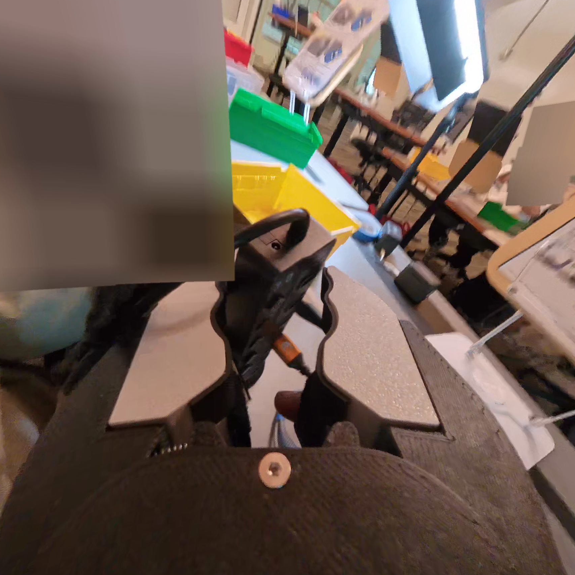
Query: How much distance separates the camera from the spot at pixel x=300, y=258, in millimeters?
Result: It's about 113 mm away.
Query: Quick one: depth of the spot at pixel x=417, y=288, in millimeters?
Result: 609 mm or so.
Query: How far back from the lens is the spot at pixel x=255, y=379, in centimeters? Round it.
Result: That's 29 cm.
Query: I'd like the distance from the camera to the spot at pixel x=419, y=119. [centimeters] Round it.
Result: 307 cm or so.
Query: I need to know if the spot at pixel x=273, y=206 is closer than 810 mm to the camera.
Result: yes
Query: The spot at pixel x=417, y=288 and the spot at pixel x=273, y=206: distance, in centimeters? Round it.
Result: About 37 cm, straight-line.
